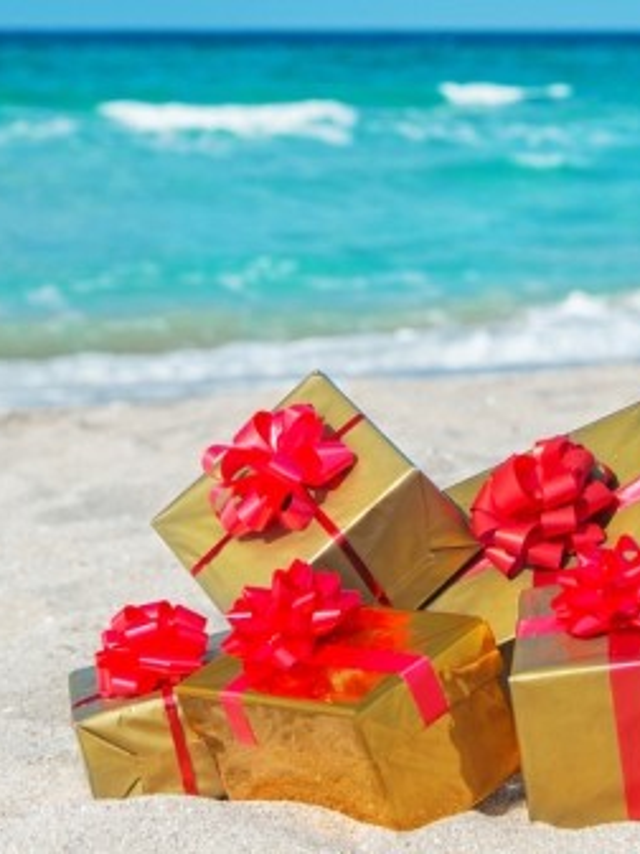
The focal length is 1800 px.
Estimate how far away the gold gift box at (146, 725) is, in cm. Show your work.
Edges: (69, 674), (223, 795)
Actual size ~ 32.0 cm
Size in the image = sqrt((223 - 69)**2 + (795 - 674)**2) = 196 px
Depth = focal length * actual size / size in the image = 1800 * 32.0 / 196 = 293.9 cm
